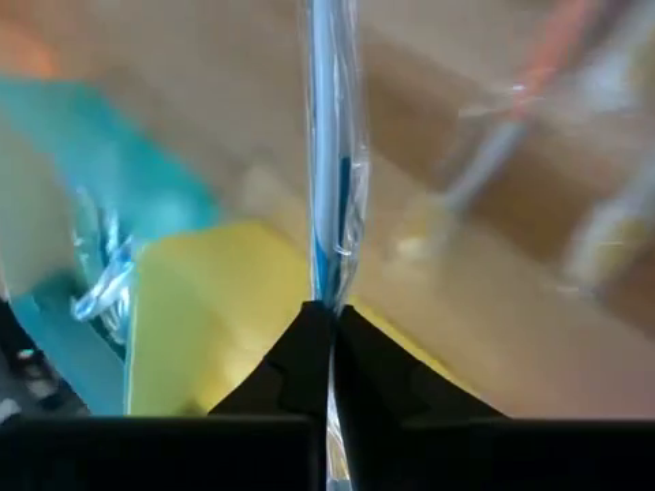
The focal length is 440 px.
the surface at (296, 246) camera distance: 24 cm
the surface at (88, 314) to the surface at (97, 435) dist: 45 cm
depth of the surface at (631, 314): 16 cm
estimated 3D distance, the surface at (631, 314) to the surface at (554, 145): 6 cm
measured depth of the surface at (88, 314): 42 cm
the surface at (554, 145) depth: 15 cm
